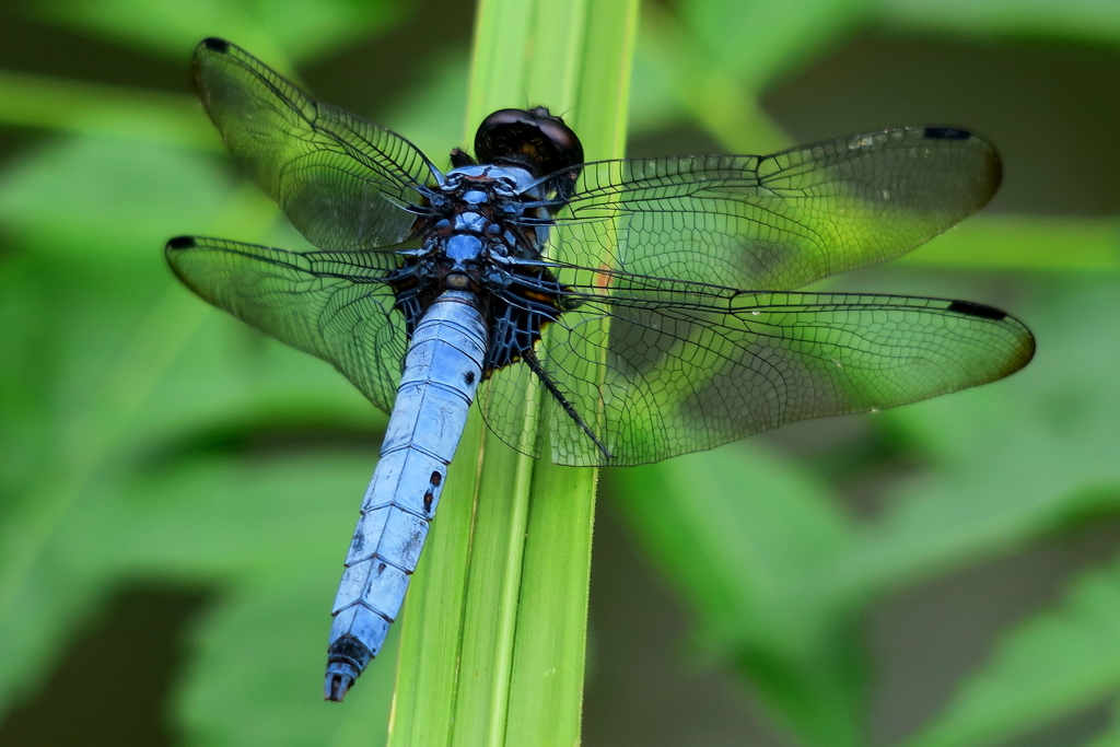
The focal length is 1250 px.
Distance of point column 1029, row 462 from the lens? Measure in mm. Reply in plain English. Estimated at 86 mm.
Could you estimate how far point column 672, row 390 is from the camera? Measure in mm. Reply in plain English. I'd estimate 82 mm.
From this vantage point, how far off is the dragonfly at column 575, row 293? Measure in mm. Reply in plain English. The depth is 81 mm.
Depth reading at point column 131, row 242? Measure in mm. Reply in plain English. 104 mm or so.
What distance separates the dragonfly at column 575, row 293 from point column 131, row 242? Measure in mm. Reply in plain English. About 44 mm, straight-line.
